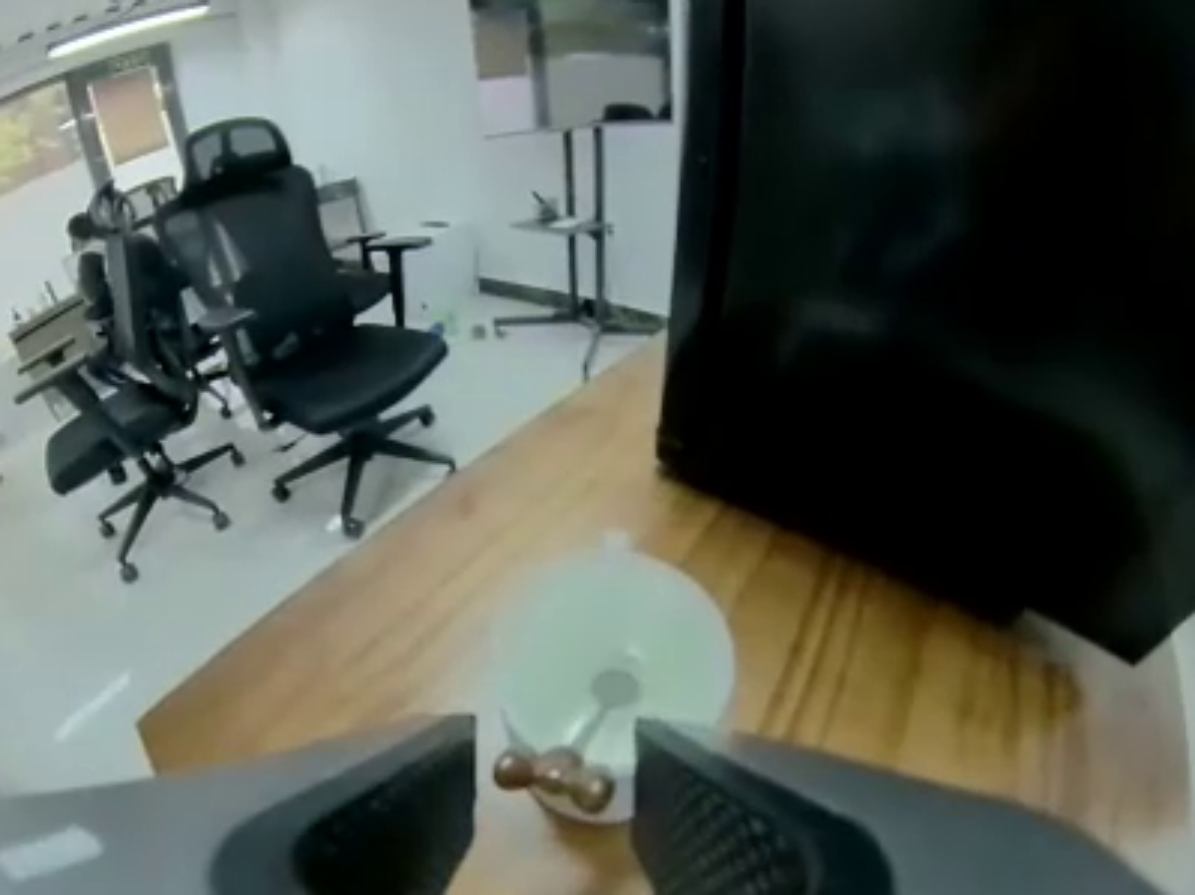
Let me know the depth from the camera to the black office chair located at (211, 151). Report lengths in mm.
834 millimetres
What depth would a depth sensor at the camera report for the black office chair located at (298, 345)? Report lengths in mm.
1287 millimetres
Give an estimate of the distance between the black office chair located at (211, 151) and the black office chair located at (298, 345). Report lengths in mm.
631 millimetres
